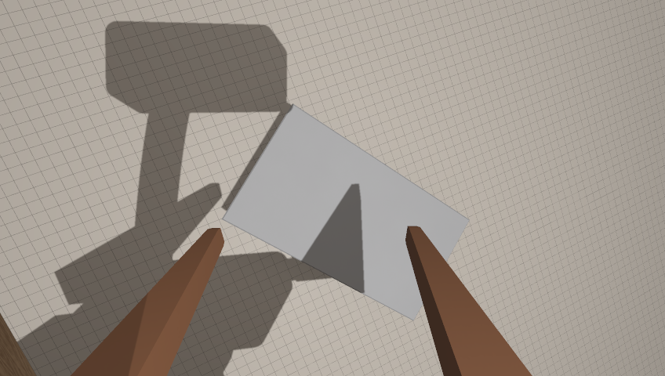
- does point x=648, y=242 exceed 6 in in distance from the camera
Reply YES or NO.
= YES.
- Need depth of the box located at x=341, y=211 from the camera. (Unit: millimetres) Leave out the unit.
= 197
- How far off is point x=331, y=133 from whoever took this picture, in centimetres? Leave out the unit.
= 19.3
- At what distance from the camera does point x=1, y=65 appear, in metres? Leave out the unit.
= 0.178
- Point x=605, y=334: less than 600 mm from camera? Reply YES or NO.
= YES.
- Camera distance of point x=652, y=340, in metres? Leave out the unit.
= 0.309
